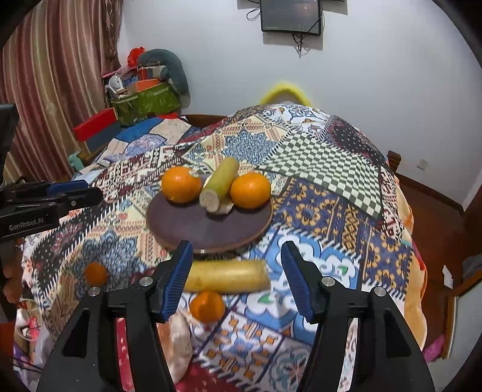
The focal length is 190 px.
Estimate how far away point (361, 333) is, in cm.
4.9
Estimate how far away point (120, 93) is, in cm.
122.9
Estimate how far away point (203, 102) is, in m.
1.49
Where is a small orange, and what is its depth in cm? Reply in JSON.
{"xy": [181, 184], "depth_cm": 27.5}
